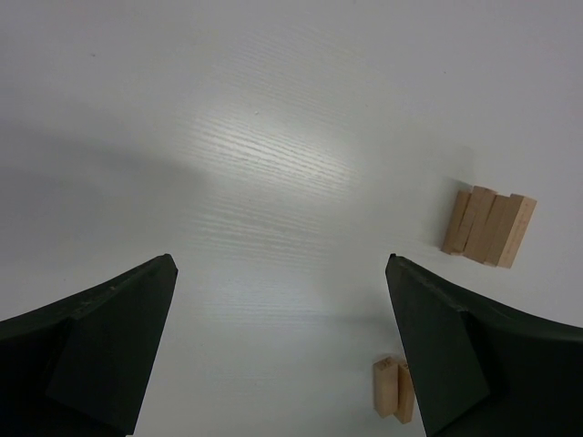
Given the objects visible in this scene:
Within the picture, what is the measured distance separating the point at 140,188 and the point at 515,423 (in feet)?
0.845

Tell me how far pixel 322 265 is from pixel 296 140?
0.124m

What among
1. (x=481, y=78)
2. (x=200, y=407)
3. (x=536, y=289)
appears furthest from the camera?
(x=536, y=289)

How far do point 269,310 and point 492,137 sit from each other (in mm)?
318

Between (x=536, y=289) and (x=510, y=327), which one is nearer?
(x=510, y=327)

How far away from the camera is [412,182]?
1.226 ft

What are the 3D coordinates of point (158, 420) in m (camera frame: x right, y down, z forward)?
(-0.123, 0.182, 0.320)

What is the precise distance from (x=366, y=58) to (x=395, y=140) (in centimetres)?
8.3

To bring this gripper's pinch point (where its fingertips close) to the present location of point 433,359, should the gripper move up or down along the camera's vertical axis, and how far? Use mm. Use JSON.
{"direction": "down", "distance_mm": 21}

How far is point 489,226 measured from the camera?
375 mm

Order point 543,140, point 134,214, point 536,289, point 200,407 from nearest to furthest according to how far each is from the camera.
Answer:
point 134,214, point 200,407, point 543,140, point 536,289

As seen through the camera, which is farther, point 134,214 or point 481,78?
point 481,78

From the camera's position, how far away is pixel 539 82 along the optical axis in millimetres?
417

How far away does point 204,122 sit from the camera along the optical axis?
270 mm

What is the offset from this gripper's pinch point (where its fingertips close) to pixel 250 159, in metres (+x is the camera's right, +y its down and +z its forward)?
(-0.030, -0.067, 0.144)

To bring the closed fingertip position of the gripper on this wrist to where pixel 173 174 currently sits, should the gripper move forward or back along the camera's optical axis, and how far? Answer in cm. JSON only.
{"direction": "forward", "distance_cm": 12.1}

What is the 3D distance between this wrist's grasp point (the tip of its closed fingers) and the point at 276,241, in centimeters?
17.4

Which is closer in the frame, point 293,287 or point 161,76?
point 161,76

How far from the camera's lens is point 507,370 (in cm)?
6.5

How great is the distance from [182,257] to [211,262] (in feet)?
0.082

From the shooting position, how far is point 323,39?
0.961 feet

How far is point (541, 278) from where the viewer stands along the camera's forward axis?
1.749ft

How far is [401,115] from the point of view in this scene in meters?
0.345

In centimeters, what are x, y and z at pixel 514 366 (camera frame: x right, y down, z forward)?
(3.9, 2.6, 6.3)

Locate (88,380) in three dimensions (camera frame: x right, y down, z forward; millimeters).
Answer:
(-51, 40, 87)

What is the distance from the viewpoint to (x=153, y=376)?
1.004 ft

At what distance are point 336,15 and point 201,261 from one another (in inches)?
9.15
